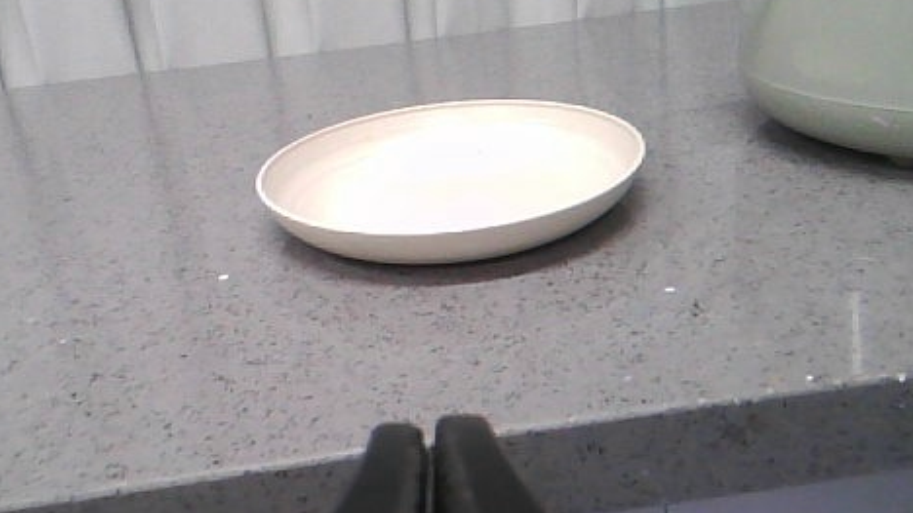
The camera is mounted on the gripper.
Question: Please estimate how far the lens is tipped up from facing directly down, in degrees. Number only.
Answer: 65

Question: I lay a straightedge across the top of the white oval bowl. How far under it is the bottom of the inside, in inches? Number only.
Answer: 1.0

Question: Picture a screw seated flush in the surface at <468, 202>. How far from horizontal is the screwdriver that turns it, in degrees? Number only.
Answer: 88

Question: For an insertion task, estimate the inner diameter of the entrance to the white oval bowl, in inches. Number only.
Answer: 7.3

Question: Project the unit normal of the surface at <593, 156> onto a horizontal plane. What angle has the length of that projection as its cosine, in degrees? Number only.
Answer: 65

